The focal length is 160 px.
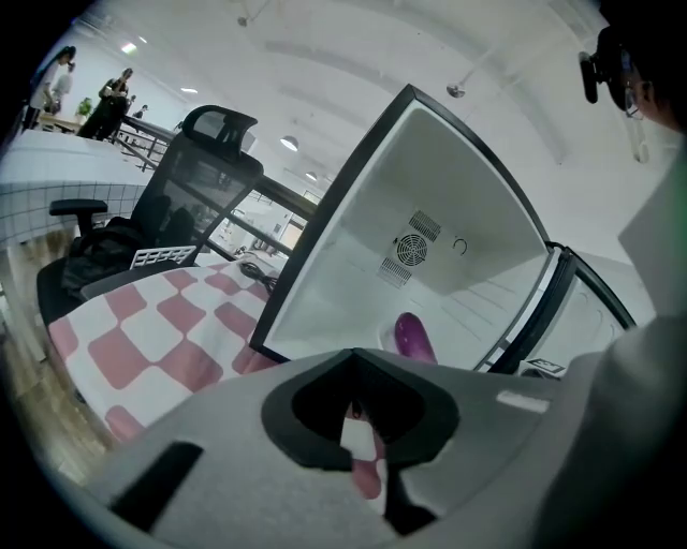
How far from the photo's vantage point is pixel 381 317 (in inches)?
18.01

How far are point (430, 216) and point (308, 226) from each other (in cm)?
35.1

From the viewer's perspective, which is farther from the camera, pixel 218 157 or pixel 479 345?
pixel 218 157

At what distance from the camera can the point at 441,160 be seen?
221 millimetres

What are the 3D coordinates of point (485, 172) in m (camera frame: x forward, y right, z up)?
(0.181, 0.215, 0.157)

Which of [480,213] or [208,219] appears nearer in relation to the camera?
[480,213]

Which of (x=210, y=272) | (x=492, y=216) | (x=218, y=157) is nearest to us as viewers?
(x=492, y=216)

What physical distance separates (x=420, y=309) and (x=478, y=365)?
0.732ft

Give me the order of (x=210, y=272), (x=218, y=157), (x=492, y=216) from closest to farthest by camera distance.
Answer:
(x=492, y=216) → (x=210, y=272) → (x=218, y=157)

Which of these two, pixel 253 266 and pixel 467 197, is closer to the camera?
pixel 467 197

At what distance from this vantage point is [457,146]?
17.5 cm

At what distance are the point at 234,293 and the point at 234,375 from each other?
0.218 meters

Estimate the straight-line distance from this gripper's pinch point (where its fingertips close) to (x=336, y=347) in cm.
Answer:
23.3

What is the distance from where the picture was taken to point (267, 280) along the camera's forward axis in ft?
1.531

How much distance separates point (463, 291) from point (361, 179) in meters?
0.410

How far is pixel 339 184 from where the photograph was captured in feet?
0.587

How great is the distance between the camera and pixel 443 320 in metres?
0.412

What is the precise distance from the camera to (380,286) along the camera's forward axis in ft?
1.436

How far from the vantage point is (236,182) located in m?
0.452

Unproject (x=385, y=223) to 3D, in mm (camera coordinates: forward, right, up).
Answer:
(396, 99, 125)

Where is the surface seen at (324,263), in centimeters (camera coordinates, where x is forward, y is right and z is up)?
(41.2, -5.6, 2.4)

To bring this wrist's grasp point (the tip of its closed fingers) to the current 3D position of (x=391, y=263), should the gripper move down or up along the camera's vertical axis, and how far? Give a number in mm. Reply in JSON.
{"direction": "up", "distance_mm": 79}

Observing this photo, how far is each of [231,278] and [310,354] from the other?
30.3cm

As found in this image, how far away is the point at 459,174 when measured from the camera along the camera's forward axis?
223 millimetres

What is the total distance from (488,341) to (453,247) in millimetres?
267

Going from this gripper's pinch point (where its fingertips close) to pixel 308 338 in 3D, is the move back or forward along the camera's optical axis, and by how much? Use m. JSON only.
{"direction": "forward", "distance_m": 0.189}

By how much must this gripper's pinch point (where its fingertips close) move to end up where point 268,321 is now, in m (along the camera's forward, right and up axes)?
(0.113, -0.124, -0.019)
